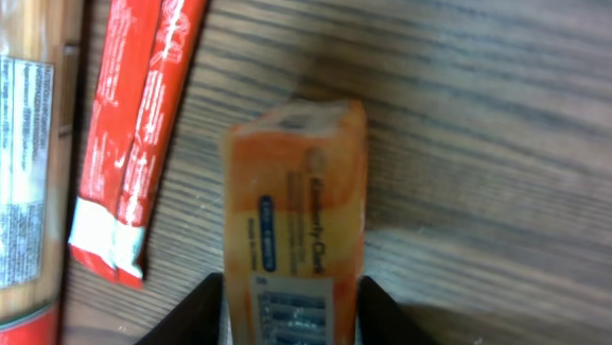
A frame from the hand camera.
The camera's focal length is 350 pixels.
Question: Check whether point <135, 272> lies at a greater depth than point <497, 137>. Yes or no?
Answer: yes

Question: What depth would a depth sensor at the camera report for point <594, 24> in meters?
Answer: 0.088 m

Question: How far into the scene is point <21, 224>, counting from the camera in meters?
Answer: 0.114 m

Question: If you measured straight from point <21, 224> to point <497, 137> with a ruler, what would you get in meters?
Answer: 0.156 m

